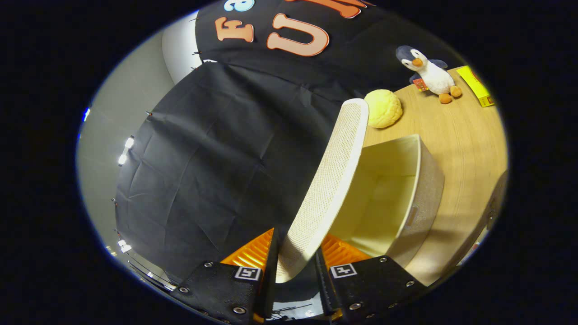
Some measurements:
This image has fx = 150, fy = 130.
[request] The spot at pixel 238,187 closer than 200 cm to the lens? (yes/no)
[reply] Yes.
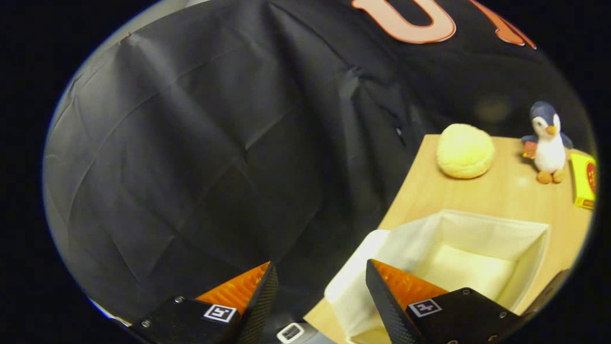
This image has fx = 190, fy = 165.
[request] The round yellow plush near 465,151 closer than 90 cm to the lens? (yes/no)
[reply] Yes.
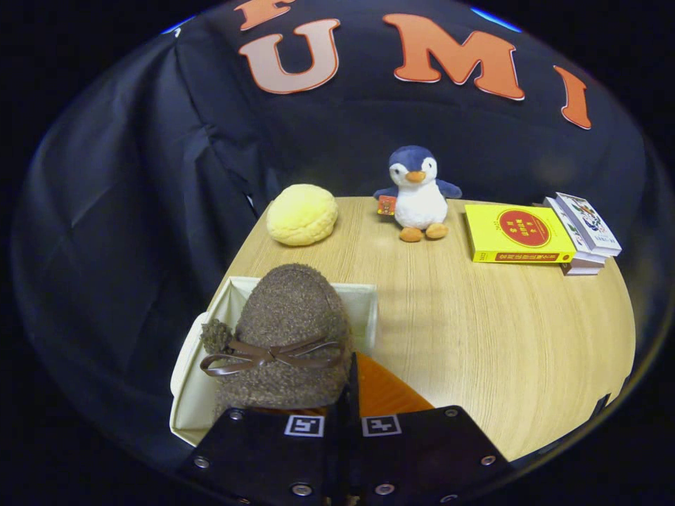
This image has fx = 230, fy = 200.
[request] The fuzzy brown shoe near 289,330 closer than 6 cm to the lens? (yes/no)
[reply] No.
